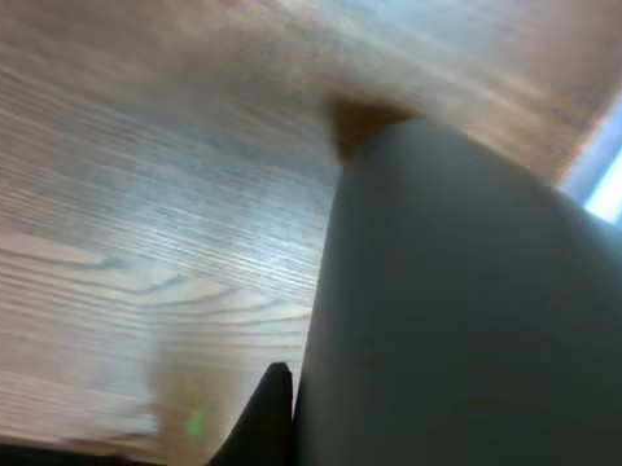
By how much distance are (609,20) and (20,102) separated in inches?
10.51

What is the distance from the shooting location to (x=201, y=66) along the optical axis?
0.18 metres

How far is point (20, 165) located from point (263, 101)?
0.12m

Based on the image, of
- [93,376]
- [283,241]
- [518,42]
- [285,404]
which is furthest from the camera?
[93,376]

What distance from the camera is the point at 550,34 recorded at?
18.9 centimetres

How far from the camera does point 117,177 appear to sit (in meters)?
0.21

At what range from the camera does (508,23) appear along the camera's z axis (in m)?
0.18

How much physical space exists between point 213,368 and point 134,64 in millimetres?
199

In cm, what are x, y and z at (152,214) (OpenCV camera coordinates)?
(-8.4, -1.0, 22.2)

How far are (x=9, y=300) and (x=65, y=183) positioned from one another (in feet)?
0.31

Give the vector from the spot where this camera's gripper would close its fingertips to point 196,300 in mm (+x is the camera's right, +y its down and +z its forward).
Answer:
(-68, 8, 161)

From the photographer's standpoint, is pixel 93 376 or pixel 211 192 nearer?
pixel 211 192

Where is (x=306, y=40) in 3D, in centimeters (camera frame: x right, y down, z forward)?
(-0.2, -8.4, 18.3)

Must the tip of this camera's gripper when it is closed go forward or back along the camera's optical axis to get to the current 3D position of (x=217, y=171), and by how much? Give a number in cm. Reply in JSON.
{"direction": "forward", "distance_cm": 11.7}

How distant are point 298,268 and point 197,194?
0.238 ft

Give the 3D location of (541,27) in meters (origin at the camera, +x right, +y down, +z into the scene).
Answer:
(0.102, -0.091, 0.187)

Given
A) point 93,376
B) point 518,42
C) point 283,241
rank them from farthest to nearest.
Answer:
point 93,376 > point 283,241 > point 518,42

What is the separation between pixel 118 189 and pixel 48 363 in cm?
14.7

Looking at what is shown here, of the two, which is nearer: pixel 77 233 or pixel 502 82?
pixel 502 82

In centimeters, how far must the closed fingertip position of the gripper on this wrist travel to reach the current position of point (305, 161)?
13.7

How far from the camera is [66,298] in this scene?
0.811 ft

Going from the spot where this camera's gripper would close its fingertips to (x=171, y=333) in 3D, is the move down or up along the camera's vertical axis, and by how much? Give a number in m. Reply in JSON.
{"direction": "down", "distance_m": 0.031}

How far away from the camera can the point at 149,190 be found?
0.21 metres

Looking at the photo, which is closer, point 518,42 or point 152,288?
point 518,42

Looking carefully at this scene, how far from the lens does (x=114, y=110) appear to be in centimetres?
19.2

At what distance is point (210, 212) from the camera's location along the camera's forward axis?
224 millimetres

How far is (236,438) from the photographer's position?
6.2 cm
